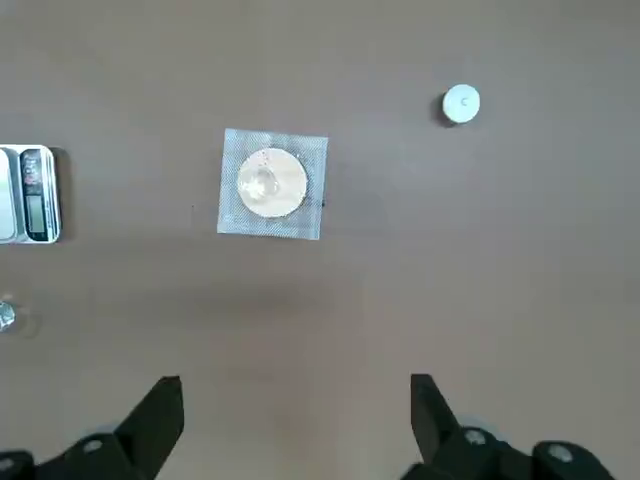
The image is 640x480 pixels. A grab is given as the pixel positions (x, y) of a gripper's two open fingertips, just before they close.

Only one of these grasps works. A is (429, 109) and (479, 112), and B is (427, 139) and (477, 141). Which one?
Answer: A

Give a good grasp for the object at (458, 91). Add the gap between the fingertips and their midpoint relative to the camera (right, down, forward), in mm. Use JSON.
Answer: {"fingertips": [[442, 87], [467, 129]], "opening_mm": 71, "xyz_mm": [196, -196, 565]}

